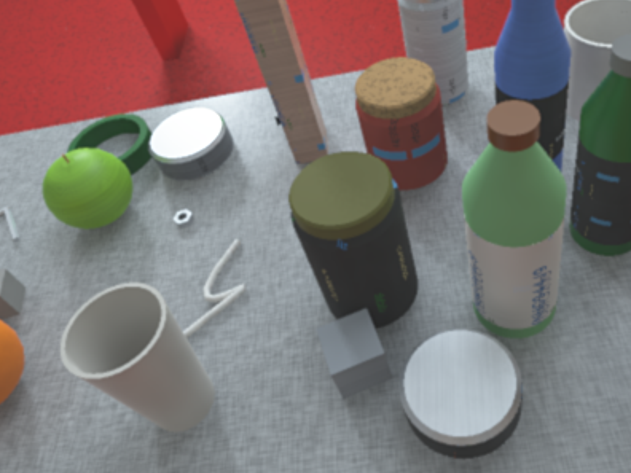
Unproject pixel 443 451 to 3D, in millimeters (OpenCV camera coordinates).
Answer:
(87, 145, 409)

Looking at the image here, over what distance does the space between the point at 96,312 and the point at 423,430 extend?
0.237 metres

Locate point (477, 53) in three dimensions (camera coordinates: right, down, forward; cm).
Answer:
(19.2, -21.8, 69.0)

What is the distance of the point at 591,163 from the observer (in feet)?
1.364

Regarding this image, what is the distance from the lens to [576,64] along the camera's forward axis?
1.769 feet

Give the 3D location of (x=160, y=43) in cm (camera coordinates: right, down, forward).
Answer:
(-49.3, -61.7, 196.5)

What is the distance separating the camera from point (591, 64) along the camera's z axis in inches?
20.63

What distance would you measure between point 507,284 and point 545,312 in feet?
0.194

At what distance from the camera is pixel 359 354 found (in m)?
0.440

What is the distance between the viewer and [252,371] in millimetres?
502

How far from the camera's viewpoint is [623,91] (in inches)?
14.57

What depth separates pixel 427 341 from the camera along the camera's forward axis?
0.438 metres

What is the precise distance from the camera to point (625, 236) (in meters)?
0.459

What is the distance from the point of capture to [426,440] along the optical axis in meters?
0.412

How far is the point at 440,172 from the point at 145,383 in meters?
0.319
